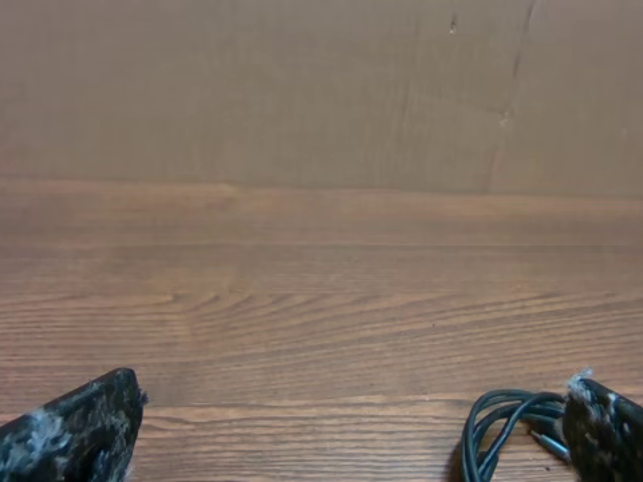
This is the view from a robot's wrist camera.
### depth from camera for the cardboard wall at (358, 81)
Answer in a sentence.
Relative to the camera, the cardboard wall at (358, 81) sits at a depth of 56.1 centimetres.

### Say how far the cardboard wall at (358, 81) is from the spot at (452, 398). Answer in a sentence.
The cardboard wall at (358, 81) and the spot at (452, 398) are 41.2 centimetres apart.

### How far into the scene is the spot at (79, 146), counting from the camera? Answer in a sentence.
The estimated depth of the spot at (79, 146) from the camera is 58.2 centimetres.

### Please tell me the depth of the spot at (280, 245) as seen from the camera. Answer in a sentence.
The range from the camera to the spot at (280, 245) is 47.8 centimetres.

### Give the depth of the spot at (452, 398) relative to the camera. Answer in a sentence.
Along the camera's viewing axis, the spot at (452, 398) is 30.7 centimetres out.

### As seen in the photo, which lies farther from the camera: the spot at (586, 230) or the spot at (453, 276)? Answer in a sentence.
Comparing how far the spot at (586, 230) and the spot at (453, 276) are from the camera, the farther is the spot at (586, 230).

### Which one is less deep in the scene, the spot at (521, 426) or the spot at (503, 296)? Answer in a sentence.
Between the spot at (521, 426) and the spot at (503, 296), the one that comes first in depth is the spot at (521, 426).

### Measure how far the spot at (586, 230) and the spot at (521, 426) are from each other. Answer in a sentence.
In the real scene, the spot at (586, 230) and the spot at (521, 426) are separated by 36.9 centimetres, point to point.

